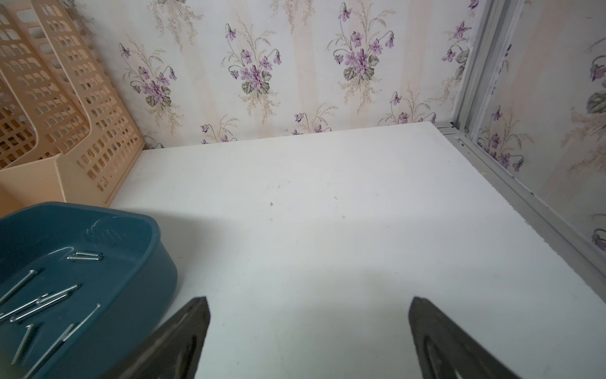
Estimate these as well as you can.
Question: How much more distant from the viewpoint is pixel (340, 273) than pixel (156, 356)? Use mm.
Answer: 148

Question: What's the camera depth reading for pixel (374, 41)? Use mm.
Answer: 417

Question: What is the distance between the camera and pixel (232, 172)? Use mm.
Answer: 384

Question: What's the spatial distance between pixel (482, 254) and pixel (415, 249)? Use mm.
Answer: 62

Question: 100 millimetres: is pixel (415, 249) farther than that from the camera? Answer yes or no.
Answer: Yes

